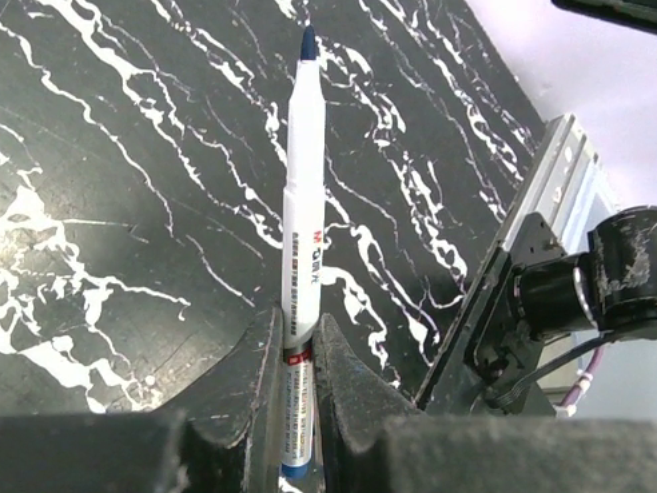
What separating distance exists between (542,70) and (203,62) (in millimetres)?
443

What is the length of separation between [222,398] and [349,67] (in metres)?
0.36

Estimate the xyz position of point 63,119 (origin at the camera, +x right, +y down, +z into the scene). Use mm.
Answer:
(-130, -62, 251)

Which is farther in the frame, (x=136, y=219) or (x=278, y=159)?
(x=278, y=159)

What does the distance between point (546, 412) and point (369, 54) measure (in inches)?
13.06

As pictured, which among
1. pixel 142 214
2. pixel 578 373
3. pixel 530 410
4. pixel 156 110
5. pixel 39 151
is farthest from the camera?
pixel 578 373

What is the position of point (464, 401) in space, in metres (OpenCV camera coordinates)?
(0.099, 0.113, 0.385)

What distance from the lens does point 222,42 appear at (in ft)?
1.08

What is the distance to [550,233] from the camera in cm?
51.9

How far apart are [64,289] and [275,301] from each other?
0.12 metres

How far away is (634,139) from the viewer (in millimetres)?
620

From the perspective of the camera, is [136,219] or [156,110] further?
[156,110]

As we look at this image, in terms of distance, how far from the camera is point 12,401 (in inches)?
8.07

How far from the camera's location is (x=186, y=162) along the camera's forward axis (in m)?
0.29

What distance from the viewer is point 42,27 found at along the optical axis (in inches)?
10.13

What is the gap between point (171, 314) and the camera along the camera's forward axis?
10.20 inches

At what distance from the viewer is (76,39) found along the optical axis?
0.27 m

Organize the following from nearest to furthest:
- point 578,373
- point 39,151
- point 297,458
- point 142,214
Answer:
point 297,458 < point 39,151 < point 142,214 < point 578,373

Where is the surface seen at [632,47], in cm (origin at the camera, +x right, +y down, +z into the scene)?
(31.7, -20.8, 56.3)

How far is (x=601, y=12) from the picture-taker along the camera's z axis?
139 millimetres

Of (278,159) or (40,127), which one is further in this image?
(278,159)

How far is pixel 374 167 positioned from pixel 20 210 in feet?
0.79

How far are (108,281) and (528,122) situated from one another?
48.6 centimetres
